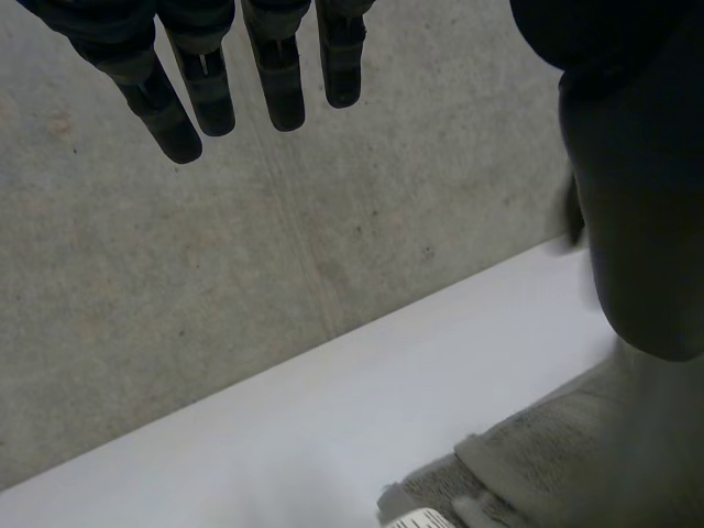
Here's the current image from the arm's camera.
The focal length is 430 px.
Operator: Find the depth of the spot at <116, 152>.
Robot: Around 56.4cm.
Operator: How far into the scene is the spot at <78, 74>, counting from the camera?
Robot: Around 54.4cm.
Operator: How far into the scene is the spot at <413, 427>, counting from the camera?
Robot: About 37.1cm.
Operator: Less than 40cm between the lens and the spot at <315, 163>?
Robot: no
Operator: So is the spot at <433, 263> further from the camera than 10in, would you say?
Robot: yes
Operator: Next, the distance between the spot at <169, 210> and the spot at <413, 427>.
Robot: I get 43.3cm.
